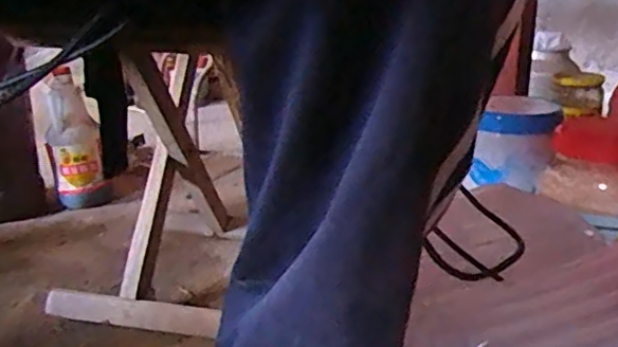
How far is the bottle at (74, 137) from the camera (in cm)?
101.7
